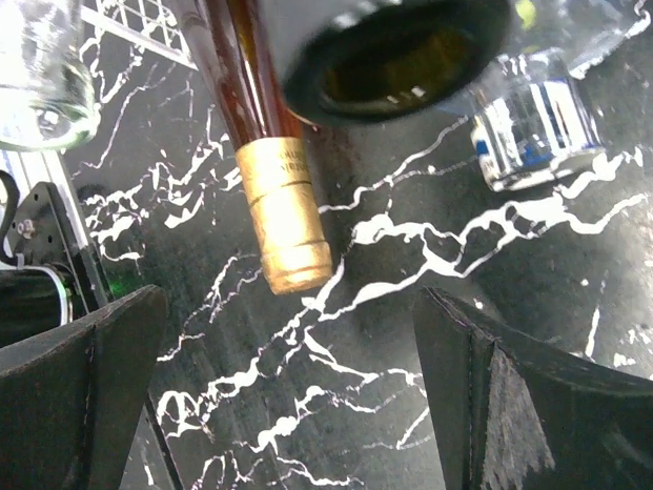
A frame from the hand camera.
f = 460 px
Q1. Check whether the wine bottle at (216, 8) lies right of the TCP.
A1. nope

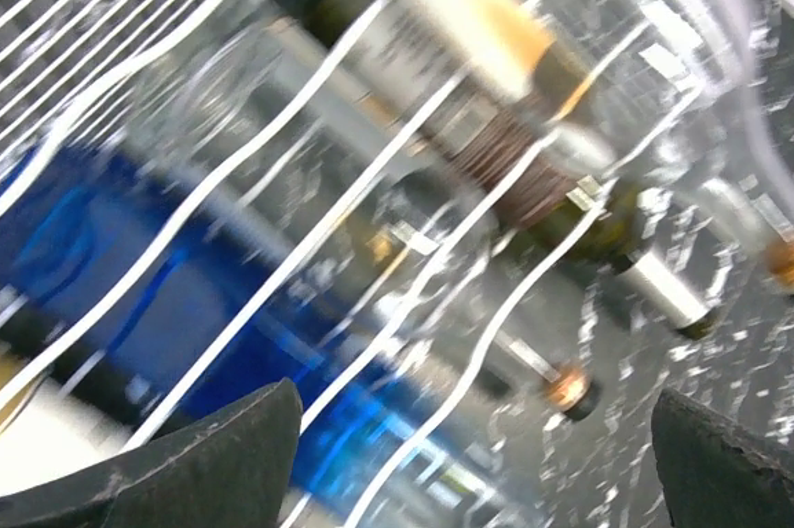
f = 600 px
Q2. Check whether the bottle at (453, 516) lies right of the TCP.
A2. nope

